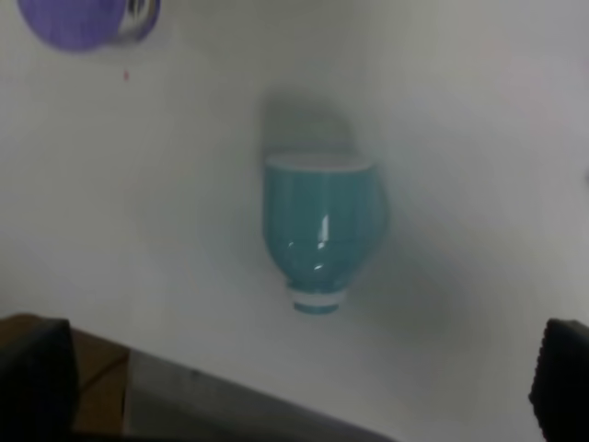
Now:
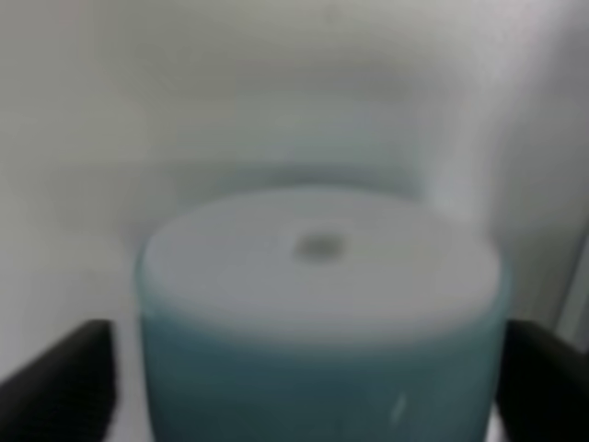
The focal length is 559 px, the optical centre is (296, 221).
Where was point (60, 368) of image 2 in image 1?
on the gripper
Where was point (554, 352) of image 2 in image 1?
on the gripper
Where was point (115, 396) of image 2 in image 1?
on the gripper
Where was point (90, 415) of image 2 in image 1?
on the gripper
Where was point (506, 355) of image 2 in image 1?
on the gripper
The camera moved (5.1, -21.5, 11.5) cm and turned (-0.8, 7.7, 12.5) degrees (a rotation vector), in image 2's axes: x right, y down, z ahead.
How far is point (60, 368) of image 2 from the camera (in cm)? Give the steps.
Match in image 1: it moves with the camera, so can't triangulate
Estimated depth ≈ 9.3 cm
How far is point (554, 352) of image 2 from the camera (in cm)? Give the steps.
Match in image 1: it moves with the camera, so can't triangulate
Estimated depth ≈ 9.9 cm
